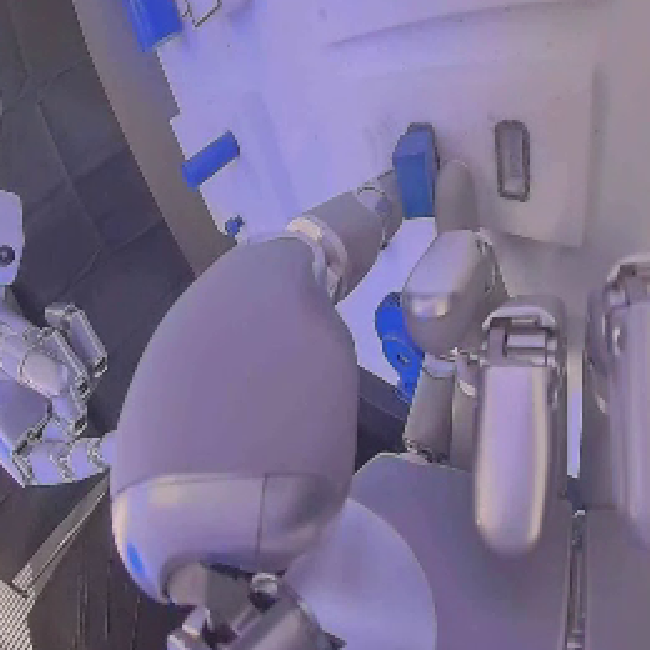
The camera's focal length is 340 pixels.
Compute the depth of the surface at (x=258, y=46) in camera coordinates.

Depth: 15.9 cm.

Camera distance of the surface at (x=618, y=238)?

Close to 8.5 cm.

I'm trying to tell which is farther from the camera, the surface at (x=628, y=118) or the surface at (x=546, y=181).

The surface at (x=546, y=181) is further away.

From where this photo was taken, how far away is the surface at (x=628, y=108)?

About 6.1 cm from the camera.

